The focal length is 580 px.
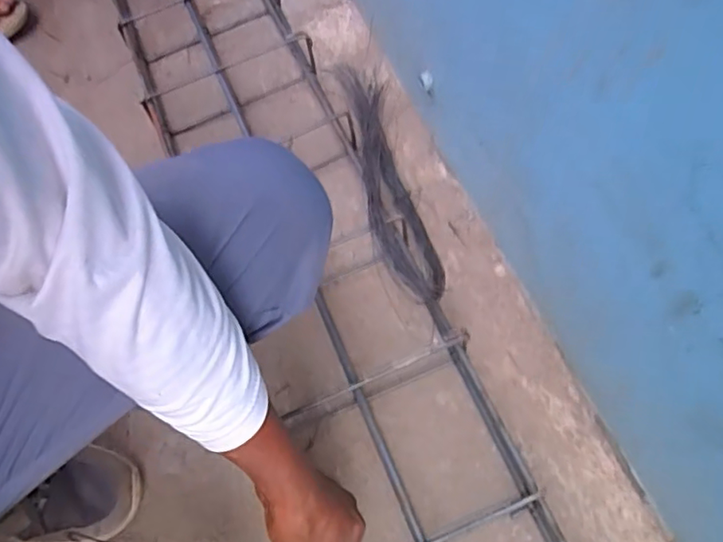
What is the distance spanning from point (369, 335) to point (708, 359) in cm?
37.0

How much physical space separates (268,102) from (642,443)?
0.662 metres

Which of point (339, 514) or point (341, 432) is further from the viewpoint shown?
point (341, 432)

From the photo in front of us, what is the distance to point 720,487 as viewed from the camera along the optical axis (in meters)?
0.473

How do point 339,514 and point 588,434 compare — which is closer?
point 339,514

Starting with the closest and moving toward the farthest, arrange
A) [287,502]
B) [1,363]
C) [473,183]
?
[1,363] → [287,502] → [473,183]

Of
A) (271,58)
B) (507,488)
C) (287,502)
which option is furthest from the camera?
(271,58)

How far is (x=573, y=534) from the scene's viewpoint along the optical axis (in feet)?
1.919

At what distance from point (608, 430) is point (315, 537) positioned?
1.134ft

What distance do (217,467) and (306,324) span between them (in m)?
0.188

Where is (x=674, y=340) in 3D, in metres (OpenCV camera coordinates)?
(0.250, 0.055, 0.458)

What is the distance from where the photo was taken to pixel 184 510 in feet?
2.014

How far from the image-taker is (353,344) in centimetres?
70.2

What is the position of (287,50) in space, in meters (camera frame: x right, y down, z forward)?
(-0.107, -0.320, 0.837)

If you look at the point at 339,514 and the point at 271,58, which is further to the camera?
the point at 271,58

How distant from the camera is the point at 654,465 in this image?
1.837 feet

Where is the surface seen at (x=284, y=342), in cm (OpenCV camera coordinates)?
(-9.3, 8.6, 69.7)

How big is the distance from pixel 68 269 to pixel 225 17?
0.780m

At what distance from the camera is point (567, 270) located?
59.0cm

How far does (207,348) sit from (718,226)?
33.4 centimetres

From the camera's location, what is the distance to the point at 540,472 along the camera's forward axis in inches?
24.30

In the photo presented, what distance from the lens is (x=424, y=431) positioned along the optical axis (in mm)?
648

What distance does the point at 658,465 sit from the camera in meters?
0.555
